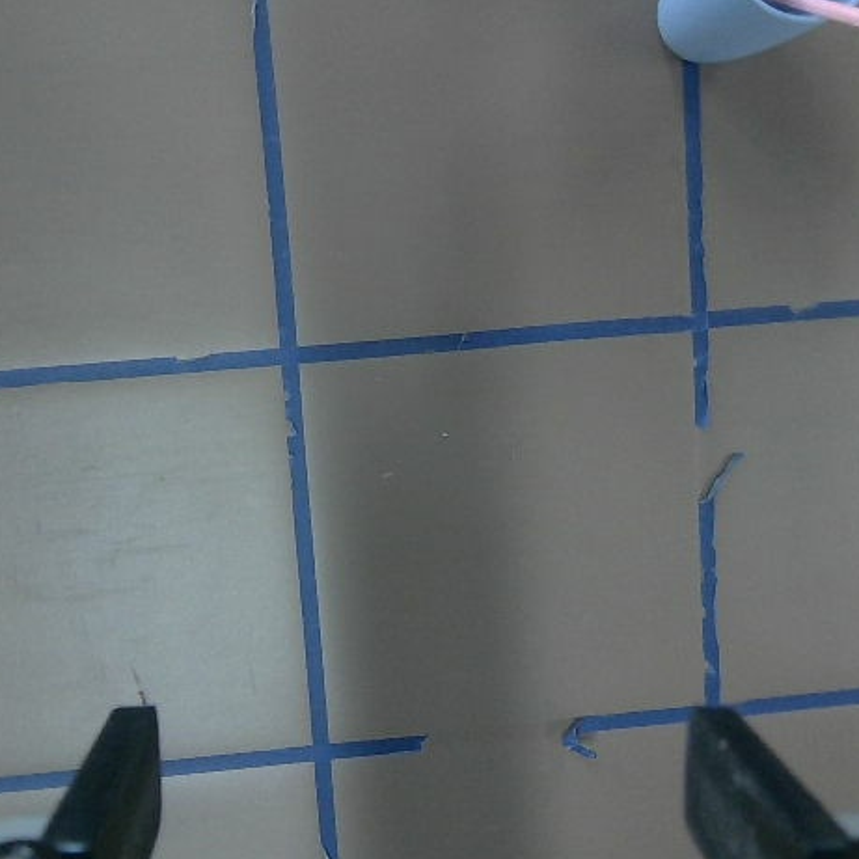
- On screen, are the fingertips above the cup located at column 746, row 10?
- No.
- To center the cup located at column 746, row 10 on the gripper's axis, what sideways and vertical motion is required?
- Adjust 0.171 metres right and 0.220 metres up.
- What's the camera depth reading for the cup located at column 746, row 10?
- Its depth is about 0.398 metres.
